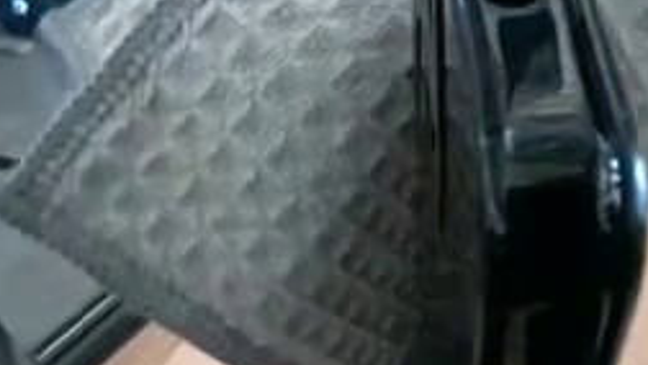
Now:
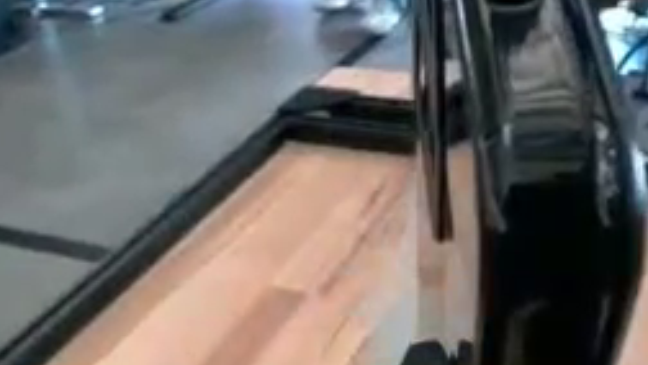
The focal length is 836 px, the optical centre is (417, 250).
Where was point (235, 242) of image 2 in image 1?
hidden
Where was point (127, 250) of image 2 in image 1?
hidden
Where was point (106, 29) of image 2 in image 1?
out of view
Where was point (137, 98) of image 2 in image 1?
hidden
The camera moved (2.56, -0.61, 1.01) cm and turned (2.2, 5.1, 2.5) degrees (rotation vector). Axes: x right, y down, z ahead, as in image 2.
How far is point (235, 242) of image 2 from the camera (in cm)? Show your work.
Same point in image 1: hidden, so can't triangulate
Estimated depth: about 64.3 cm
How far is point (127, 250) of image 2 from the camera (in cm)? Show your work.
Same point in image 1: hidden, so can't triangulate
Estimated depth: about 62.1 cm
